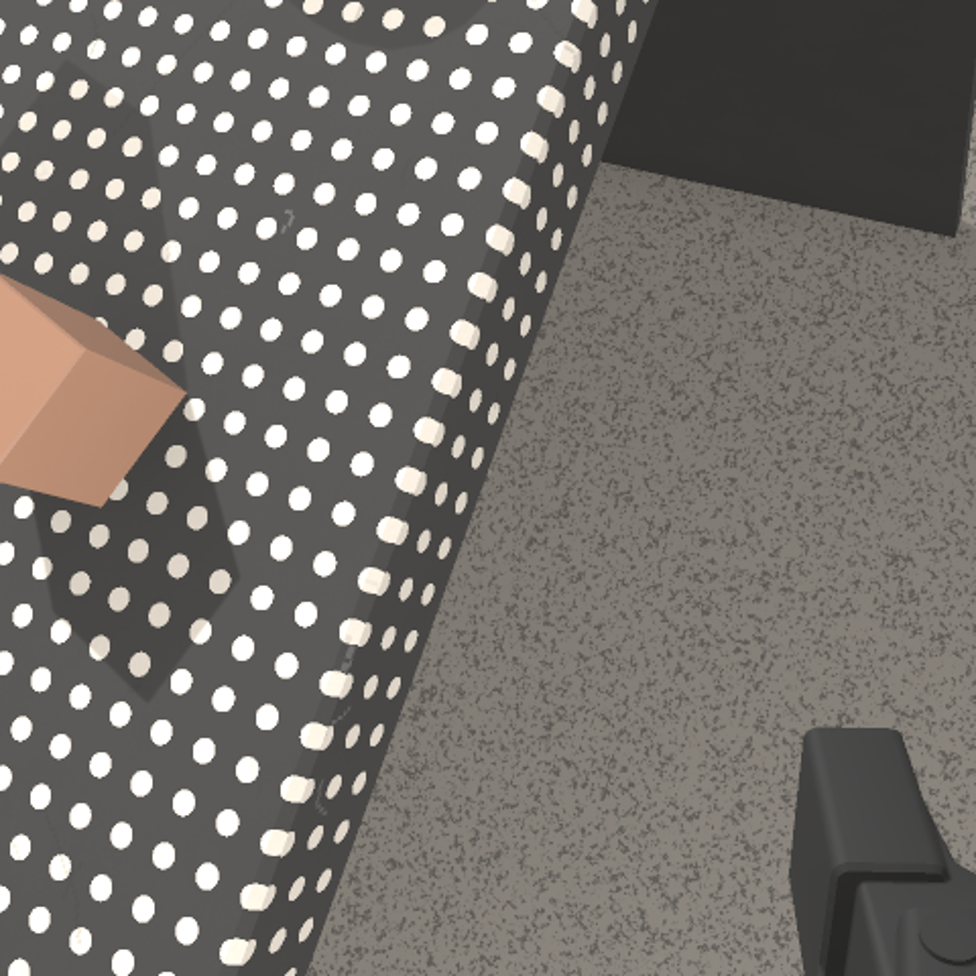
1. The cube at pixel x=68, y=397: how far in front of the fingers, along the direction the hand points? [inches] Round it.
Approximately 3 in.
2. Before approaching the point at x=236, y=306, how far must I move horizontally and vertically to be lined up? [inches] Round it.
Slide 2 in to the left and 1 in up.
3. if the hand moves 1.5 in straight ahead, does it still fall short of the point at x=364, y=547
yes
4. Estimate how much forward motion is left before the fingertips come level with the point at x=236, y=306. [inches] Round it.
Roughly 4 in.
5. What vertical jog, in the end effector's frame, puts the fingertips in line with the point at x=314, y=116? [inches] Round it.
Approximately 2 in up.
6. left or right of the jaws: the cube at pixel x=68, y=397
My answer: left.
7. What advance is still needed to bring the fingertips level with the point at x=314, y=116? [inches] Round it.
That'd be 5 in.
